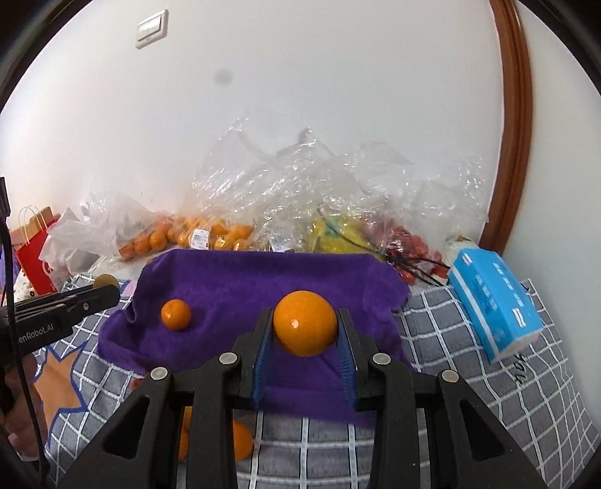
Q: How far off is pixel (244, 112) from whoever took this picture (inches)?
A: About 14.2 in.
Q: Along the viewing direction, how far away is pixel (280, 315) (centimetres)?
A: 10.6 cm.
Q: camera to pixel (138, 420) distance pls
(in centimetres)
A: About 4.3 cm from the camera.
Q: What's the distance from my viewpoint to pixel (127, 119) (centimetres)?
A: Roughly 34.5 cm.
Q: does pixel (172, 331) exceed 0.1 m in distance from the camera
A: yes
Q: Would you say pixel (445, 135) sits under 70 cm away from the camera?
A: yes
